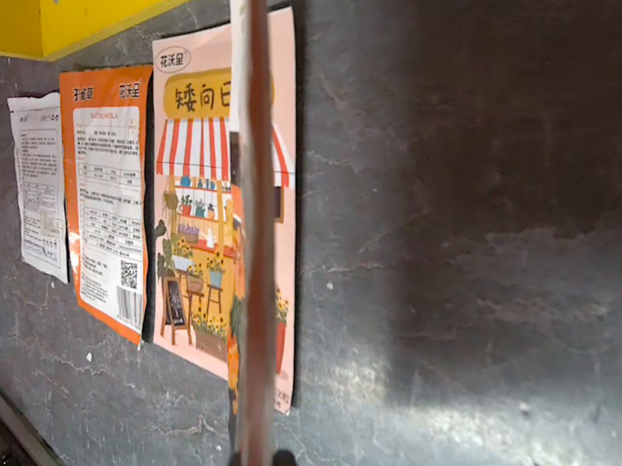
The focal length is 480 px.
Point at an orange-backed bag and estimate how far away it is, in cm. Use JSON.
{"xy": [103, 94], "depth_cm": 33.3}
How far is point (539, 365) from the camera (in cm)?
15.2
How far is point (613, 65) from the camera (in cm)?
13.4
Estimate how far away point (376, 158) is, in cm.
18.9
